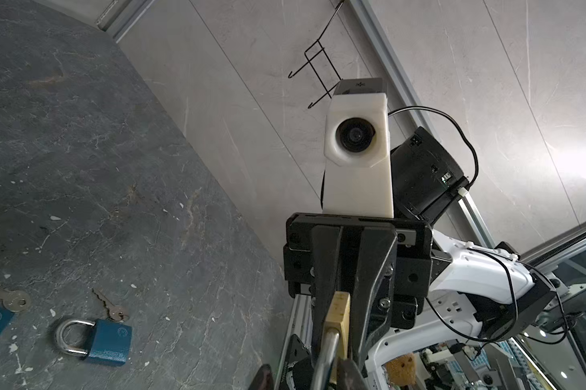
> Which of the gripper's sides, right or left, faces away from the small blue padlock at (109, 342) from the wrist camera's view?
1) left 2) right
2) right
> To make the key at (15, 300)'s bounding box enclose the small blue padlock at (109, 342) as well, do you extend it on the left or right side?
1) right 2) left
1) right
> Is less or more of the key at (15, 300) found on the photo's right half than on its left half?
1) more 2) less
2) less
